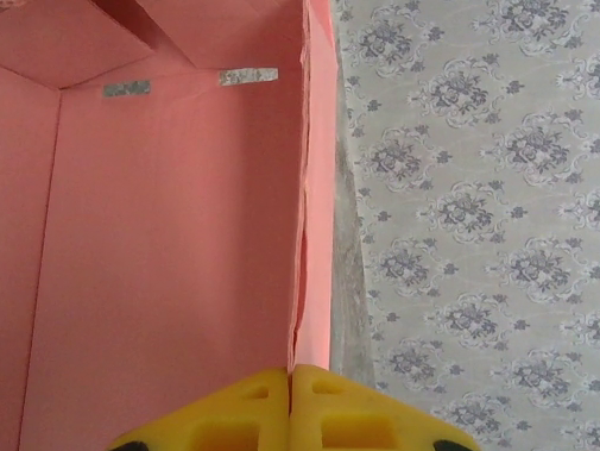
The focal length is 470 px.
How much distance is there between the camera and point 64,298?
147 millimetres

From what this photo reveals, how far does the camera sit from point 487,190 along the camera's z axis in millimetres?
452

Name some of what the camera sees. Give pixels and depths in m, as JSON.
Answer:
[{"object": "paper box", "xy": [164, 262], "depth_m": 0.140}]

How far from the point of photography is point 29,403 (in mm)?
146

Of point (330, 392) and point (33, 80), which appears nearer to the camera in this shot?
point (330, 392)

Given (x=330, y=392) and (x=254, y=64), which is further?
(x=254, y=64)

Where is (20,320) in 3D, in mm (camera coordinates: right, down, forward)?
(-89, 30, 144)

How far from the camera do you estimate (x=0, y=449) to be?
0.454ft

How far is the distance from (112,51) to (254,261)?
0.255 feet

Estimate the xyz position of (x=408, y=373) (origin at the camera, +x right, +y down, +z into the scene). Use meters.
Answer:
(0.123, 0.168, 0.537)

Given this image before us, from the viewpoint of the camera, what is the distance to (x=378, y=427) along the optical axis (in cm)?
7.2

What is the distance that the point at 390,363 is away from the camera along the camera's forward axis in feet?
1.778

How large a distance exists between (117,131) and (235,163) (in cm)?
4.3

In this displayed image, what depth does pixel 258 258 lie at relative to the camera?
0.438 ft

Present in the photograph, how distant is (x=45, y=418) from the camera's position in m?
0.144

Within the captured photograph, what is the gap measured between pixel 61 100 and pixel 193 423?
5.16 inches

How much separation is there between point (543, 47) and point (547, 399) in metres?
0.344

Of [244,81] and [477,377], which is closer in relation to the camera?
[244,81]
